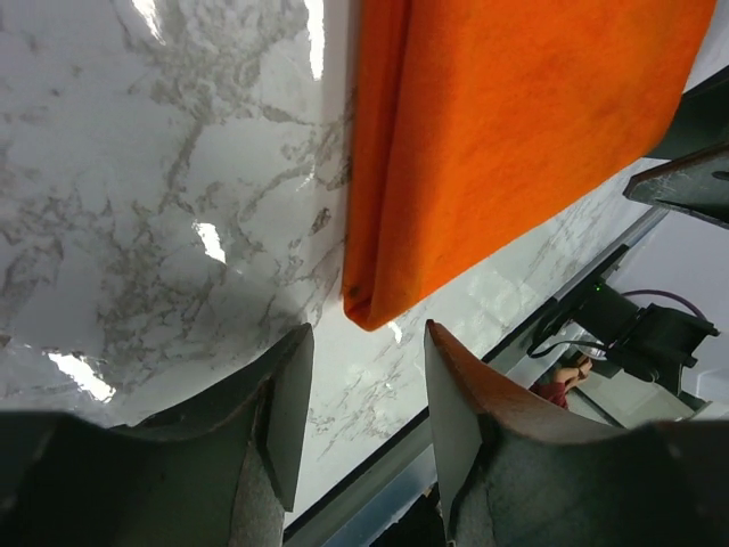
distance from camera to the point at (553, 399)? (Unit: inches)
112.4
How far is the point at (362, 201) to the point at (189, 39)? (Unit: inches)
2.4
What distance separates the point at (588, 100) from the point at (128, 481)? (Unit: inches)
6.8
need distance the point at (107, 182) to the point at (437, 37)
(Unit: inches)
2.6
Camera distance of the point at (107, 182)? (Unit: inches)
3.0
Give me the depth of the point at (189, 39). (Unit: inches)
2.8
Guess how far the point at (437, 37) is from the lens. (Unit: inches)
3.4
does the point at (128, 481) sit further than 2.9 in away from the lens
Nope
